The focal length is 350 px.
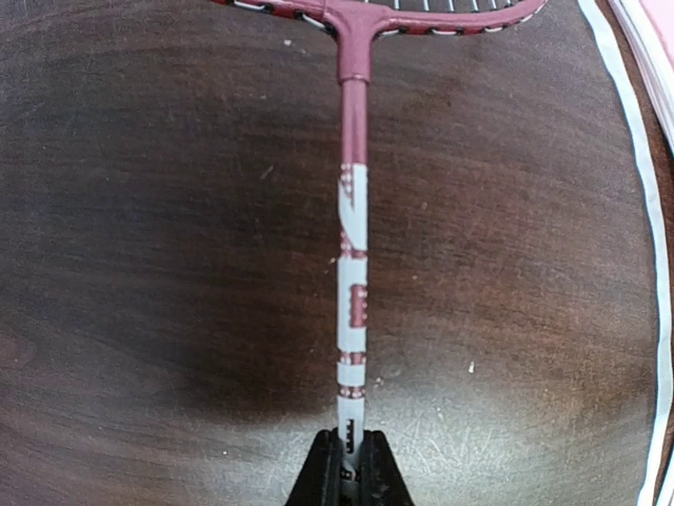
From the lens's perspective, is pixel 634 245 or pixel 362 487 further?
pixel 634 245

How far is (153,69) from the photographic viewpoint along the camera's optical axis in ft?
0.383

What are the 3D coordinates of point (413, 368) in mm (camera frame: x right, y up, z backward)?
(26, -40, -132)

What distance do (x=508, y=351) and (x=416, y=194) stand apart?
0.252 feet

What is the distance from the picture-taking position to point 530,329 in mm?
139

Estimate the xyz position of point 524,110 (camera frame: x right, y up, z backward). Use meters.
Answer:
(0.083, 0.071, -0.139)

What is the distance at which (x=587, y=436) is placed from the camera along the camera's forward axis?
146 millimetres

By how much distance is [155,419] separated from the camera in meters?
0.117

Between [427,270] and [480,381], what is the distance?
0.175 ft

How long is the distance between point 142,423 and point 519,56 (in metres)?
0.236

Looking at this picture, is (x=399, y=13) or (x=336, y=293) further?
(x=336, y=293)

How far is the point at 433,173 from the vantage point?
13.3 cm

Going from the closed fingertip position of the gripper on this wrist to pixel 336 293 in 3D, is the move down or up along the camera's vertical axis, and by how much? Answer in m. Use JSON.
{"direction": "up", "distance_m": 0.042}

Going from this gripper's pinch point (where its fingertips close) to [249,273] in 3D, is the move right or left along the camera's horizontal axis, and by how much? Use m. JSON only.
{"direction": "left", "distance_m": 0.036}

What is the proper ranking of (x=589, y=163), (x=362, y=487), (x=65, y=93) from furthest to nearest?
(x=589, y=163)
(x=65, y=93)
(x=362, y=487)

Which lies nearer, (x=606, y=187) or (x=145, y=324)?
(x=145, y=324)

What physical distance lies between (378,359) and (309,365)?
26 mm

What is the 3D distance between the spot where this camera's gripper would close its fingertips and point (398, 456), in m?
0.051

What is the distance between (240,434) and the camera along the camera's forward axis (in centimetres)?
12.2

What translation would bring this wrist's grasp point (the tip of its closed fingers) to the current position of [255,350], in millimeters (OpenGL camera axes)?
(-34, 22, -30)

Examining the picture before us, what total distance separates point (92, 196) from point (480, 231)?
6.17 inches

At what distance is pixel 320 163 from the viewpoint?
0.415ft

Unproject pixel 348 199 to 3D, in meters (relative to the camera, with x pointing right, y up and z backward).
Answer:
(0.000, 0.014, -0.079)

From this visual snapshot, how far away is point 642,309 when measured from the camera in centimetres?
15.1

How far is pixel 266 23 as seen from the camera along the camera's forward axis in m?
0.123

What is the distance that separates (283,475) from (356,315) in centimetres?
9.0

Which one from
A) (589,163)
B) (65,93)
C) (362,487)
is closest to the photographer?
(362,487)
